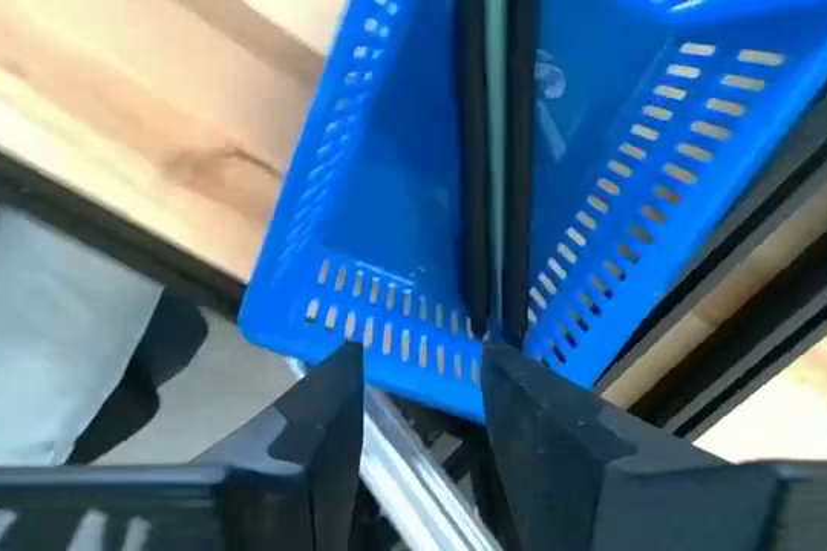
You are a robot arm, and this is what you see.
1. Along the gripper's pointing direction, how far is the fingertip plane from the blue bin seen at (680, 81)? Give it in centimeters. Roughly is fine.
8
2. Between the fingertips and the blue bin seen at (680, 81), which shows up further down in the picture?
the fingertips
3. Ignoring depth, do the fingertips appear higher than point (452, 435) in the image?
yes
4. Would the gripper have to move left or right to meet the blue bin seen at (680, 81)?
right
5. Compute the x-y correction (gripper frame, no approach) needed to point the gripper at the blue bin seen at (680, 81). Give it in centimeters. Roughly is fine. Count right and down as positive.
(9, -6)
